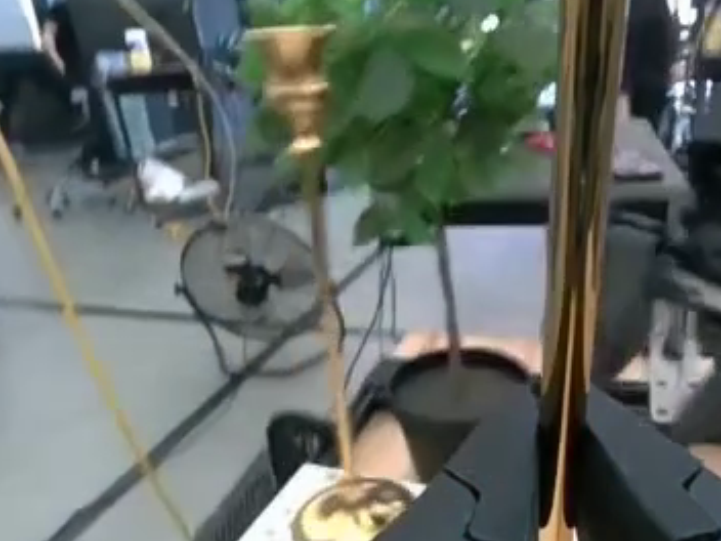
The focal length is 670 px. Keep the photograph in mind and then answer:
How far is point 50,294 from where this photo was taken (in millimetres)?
3591

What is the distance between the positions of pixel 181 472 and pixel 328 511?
6.152ft

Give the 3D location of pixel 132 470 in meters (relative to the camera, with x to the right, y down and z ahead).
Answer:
(-0.678, 0.607, 2.133)

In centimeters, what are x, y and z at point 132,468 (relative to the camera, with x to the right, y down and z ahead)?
(-68.1, 60.4, 214.5)

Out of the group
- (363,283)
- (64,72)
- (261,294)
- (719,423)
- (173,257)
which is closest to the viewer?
(719,423)

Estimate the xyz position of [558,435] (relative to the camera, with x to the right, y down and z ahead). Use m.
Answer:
(0.028, 0.024, 0.092)

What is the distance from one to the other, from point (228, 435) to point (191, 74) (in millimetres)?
2681

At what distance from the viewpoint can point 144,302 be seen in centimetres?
336.1

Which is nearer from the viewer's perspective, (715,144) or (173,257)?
(715,144)

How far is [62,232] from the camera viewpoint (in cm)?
459.8

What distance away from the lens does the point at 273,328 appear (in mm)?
2687

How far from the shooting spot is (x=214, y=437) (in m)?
2.24

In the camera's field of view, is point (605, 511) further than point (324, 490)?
No

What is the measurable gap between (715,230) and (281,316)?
2414 mm

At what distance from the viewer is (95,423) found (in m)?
2.42

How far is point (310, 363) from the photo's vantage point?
261.3cm

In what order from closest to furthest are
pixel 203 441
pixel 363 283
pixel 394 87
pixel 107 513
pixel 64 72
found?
pixel 394 87 < pixel 107 513 < pixel 203 441 < pixel 363 283 < pixel 64 72

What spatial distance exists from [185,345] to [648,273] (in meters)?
2.78

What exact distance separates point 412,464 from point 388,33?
1.145 feet

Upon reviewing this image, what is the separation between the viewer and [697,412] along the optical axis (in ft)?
0.73

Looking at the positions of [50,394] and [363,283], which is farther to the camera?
[363,283]

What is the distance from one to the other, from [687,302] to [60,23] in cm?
492.2

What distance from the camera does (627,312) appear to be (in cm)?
26.3
